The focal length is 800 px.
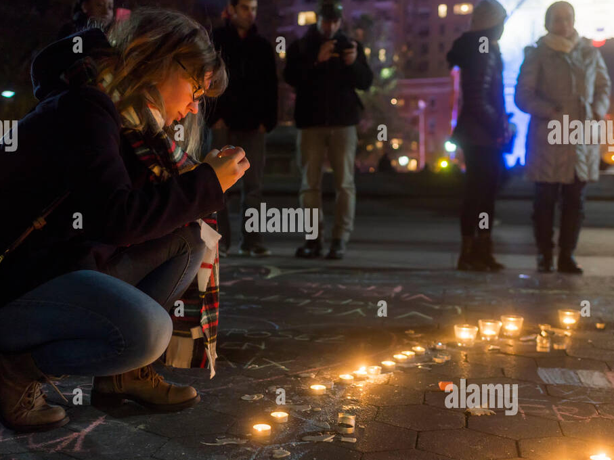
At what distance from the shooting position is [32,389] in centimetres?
270

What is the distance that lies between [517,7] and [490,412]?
2321 cm

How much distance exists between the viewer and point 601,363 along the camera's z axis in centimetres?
389

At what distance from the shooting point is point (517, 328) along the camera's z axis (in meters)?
4.45

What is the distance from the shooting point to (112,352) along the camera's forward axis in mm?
2568

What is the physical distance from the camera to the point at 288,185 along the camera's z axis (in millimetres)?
18220

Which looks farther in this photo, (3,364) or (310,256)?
(310,256)

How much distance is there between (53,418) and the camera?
8.98ft

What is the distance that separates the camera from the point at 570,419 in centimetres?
301

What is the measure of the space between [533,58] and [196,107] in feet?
15.6

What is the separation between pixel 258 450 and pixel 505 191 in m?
14.9

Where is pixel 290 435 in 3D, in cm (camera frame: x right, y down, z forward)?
(-6, 72, 277)

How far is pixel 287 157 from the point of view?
19.8 meters

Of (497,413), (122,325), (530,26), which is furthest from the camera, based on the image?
(530,26)

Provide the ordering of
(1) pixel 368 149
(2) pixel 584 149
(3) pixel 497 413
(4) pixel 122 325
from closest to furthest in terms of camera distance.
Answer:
(4) pixel 122 325 < (3) pixel 497 413 < (2) pixel 584 149 < (1) pixel 368 149

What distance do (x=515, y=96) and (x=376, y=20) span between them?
49203mm

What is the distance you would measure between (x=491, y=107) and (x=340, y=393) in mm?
4169

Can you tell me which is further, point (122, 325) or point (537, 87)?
point (537, 87)

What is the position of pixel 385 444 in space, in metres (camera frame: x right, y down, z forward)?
(0.27, 0.73, 2.69)

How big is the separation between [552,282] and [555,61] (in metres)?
1.89

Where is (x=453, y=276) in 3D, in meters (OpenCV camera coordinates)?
(1.21, 0.38, 6.60)

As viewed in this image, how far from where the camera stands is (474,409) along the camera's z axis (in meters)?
3.09

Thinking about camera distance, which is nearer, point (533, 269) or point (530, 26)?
point (533, 269)
